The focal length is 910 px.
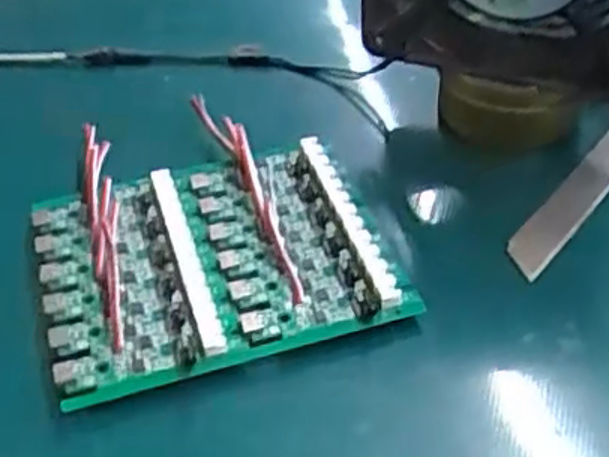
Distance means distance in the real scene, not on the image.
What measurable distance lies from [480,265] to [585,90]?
0.085m

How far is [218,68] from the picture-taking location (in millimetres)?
447

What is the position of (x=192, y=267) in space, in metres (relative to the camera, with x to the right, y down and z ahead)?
(-0.041, 0.014, 0.333)

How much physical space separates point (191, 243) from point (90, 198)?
0.164 ft

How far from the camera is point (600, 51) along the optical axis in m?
0.356

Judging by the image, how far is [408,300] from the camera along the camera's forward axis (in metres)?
0.319

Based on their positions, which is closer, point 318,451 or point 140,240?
point 318,451

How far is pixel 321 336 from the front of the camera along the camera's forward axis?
31.4 centimetres

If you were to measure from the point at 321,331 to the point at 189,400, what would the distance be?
1.97 inches

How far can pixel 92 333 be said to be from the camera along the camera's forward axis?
31.4cm

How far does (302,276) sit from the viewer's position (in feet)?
1.086

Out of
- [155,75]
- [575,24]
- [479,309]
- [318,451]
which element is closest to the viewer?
[318,451]

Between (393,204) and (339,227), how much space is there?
7.9cm

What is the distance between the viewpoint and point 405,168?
16.75 inches

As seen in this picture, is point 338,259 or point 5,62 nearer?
point 338,259

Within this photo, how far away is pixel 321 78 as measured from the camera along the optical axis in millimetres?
436

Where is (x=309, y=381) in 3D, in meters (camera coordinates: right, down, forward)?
(0.002, 0.051, 0.304)

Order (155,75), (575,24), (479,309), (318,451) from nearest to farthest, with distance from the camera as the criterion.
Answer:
(318,451)
(479,309)
(575,24)
(155,75)

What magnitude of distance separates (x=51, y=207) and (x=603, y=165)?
8.86 inches

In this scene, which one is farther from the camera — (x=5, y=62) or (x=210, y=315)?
(x=5, y=62)

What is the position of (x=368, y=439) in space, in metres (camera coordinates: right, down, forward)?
(0.020, 0.067, 0.291)

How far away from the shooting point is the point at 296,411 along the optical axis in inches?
11.72

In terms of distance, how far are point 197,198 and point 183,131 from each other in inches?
4.63
